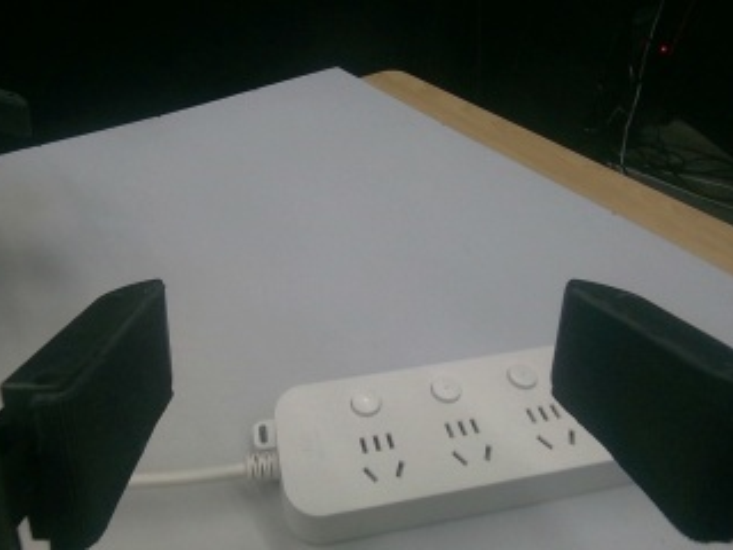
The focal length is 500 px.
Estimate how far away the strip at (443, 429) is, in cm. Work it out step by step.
Actual size ≈ 7.2 cm
Edge pixels: (431, 365), (461, 515)
Size in pixels = √((461 − 431)² + (515 − 365)²) = 153 px
Distance from the camera = focal length × actual size ÷ size in pixels = 500 × 7.2 ÷ 153 = 23.5 cm
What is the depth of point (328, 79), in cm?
64.1
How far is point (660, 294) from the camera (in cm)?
34.9
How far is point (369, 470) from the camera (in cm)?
22.3
